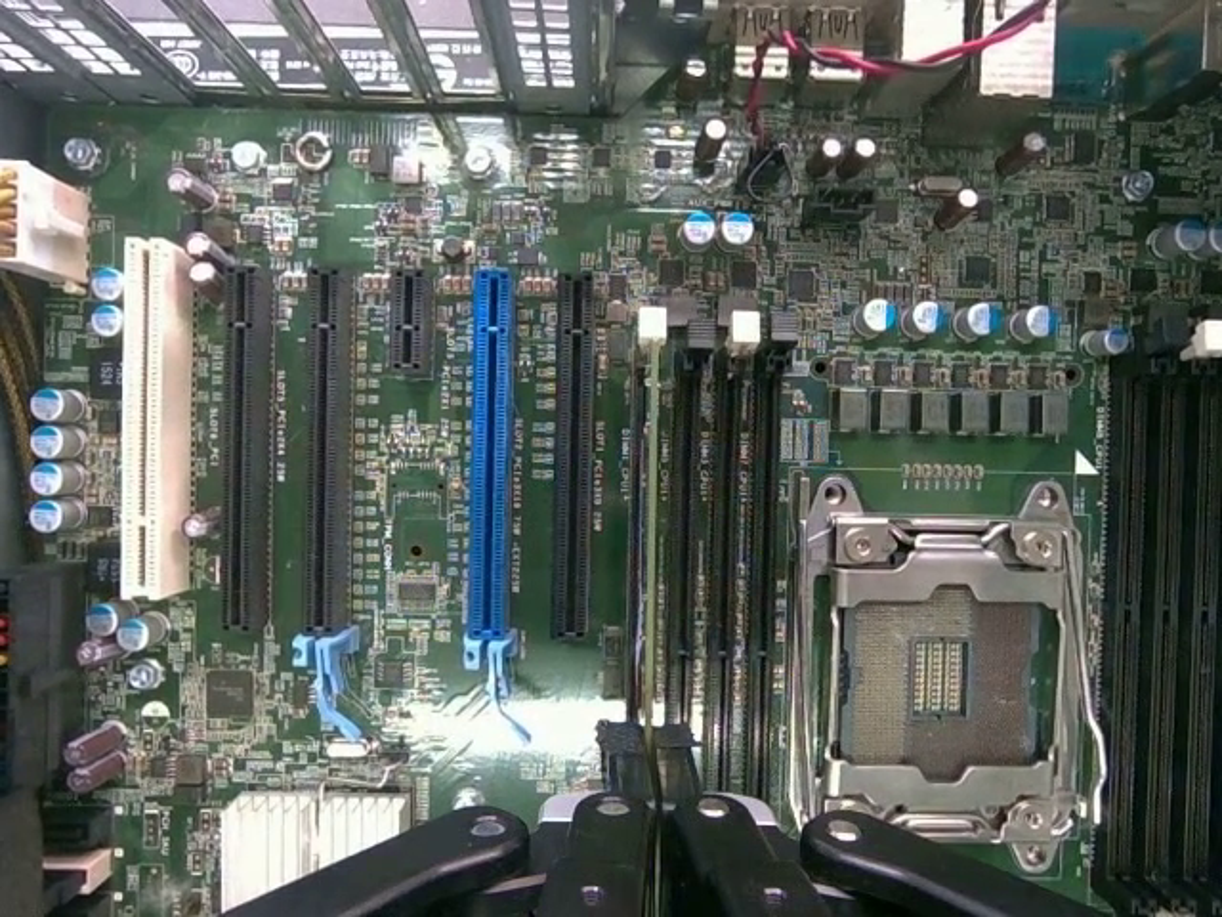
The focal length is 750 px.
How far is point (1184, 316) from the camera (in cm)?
18.1
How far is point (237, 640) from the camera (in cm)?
19.2
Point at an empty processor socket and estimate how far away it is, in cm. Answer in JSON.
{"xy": [948, 660], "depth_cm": 19.3}
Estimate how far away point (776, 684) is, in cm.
19.4
